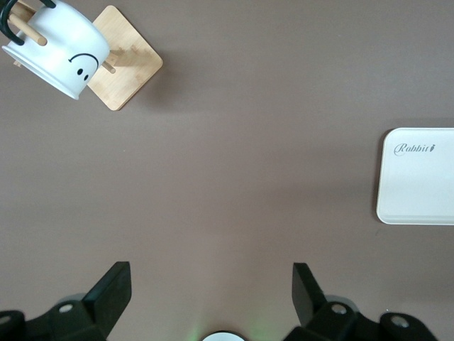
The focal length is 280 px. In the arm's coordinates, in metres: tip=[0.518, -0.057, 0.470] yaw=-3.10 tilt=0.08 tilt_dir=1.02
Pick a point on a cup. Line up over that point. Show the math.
Cup: at (76, 49)
Where the gripper would land: (234, 167)
Offset right in the image ≈ -0.183 m
Offset up in the image ≈ 0.188 m
Image right, in the arm's axes = (cos(yaw), sin(yaw)) = (cos(-3.10), sin(-3.10)) = (-0.999, -0.042)
Image up, in the arm's axes = (-sin(yaw), cos(yaw)) = (0.042, -0.999)
Move = offset right × image right + offset up × image up = -0.183 × (-0.999, -0.042) + 0.188 × (0.042, -0.999) = (0.191, -0.180) m
Target = tip + move = (0.518, -0.057) + (0.191, -0.180) = (0.709, -0.237) m
Length of the move = √(0.191² + (-0.180)²) = 0.262 m
Lined up before moving (within 0.02 m)? 0.262 ≥ 0.02, so no
